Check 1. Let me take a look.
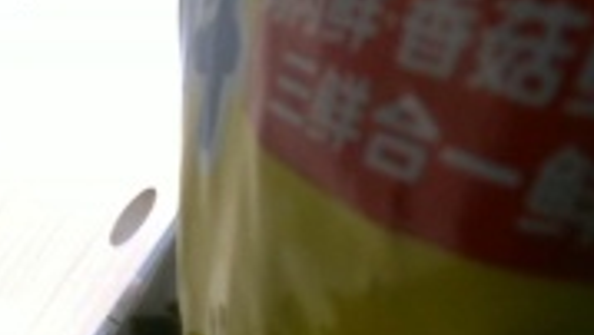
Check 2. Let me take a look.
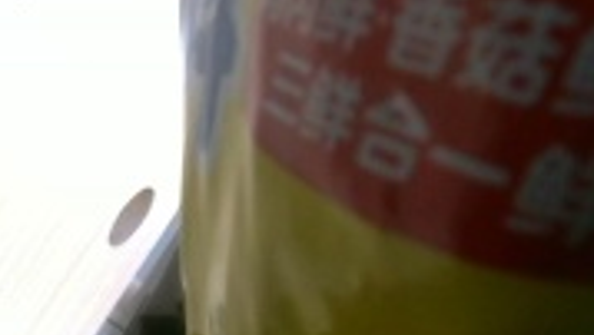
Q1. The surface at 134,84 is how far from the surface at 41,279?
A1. ~14 cm

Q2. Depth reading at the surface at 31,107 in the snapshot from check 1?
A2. The depth is 34 cm.

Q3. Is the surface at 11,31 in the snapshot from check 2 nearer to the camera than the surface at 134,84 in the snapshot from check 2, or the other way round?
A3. Should be the surface at 11,31 in the snapshot from check 2.

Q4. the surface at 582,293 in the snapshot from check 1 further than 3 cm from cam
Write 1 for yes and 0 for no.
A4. 1

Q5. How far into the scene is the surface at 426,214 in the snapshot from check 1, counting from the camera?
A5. I'd say 6 cm.

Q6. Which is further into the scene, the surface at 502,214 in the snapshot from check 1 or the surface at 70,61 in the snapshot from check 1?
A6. Probably the surface at 70,61 in the snapshot from check 1.

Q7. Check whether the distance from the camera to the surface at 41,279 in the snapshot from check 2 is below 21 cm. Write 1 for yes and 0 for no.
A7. 0

